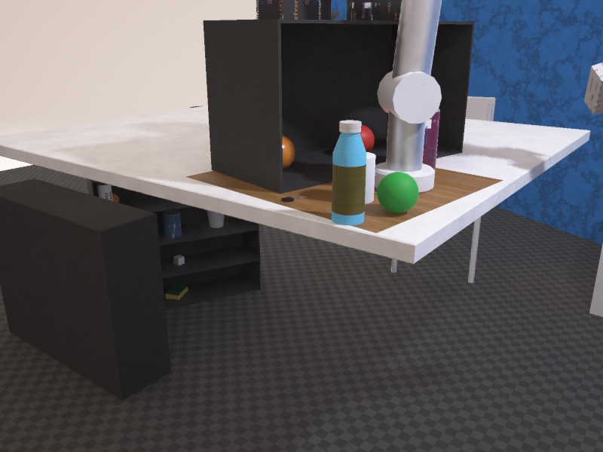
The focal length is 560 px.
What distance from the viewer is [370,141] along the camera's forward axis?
1.17m

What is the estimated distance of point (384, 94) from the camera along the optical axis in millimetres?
941

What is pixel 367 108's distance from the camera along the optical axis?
1356 millimetres

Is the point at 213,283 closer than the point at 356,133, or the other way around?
the point at 356,133

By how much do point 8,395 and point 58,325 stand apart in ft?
0.90

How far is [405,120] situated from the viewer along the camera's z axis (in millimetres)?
911

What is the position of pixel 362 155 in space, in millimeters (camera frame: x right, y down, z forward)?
(85, -98, 774)

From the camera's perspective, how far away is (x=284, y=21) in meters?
0.87

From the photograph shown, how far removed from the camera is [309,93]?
1227 mm

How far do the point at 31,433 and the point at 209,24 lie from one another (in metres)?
1.40

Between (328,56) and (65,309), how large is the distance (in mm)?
1306

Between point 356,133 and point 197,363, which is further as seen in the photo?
point 197,363

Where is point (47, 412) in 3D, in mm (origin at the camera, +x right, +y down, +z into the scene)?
(-827, 608, 1818)

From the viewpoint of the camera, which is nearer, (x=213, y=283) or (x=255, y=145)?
(x=255, y=145)

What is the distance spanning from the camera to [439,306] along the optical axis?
2.51 meters

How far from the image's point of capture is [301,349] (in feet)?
7.13

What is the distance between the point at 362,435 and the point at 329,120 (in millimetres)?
994
